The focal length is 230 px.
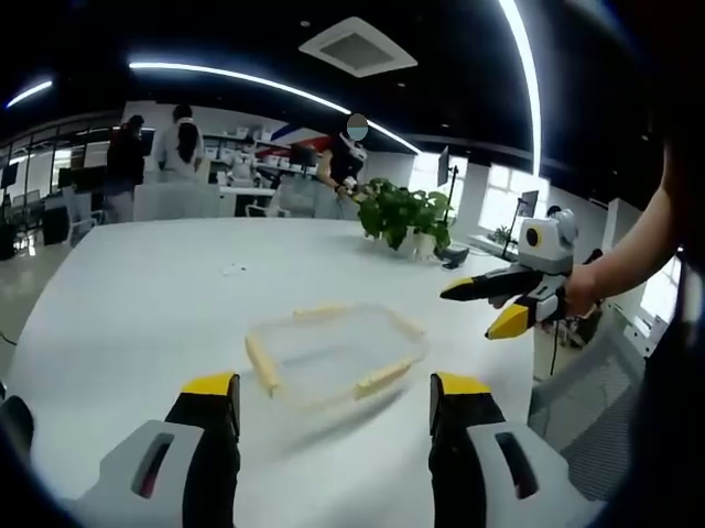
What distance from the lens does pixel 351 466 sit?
144 mm

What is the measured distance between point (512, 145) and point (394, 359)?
5.39 metres

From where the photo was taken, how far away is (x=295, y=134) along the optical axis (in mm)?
5083

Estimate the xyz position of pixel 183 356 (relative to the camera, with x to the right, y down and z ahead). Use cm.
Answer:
(-19.0, 10.7, 21.2)

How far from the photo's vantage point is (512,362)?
324 millimetres

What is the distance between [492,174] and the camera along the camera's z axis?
4487 mm

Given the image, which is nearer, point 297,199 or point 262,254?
point 262,254

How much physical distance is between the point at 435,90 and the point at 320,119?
10.354ft

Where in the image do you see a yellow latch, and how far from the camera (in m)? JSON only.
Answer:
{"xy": [262, 364], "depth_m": 0.163}

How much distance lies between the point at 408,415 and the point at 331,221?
120.5 centimetres

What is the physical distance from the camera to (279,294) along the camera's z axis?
417mm

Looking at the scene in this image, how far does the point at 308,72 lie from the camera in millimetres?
2763

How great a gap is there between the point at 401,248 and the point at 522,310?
0.69 metres

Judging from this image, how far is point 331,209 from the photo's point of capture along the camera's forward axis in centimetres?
163.2

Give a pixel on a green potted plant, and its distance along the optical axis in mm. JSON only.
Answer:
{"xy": [404, 215], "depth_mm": 753}

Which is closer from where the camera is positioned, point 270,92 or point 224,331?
point 224,331

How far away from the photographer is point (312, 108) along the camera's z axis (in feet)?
14.54

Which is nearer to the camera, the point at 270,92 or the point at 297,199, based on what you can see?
the point at 297,199

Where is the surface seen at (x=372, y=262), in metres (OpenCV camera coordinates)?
(0.089, -0.013, 0.729)
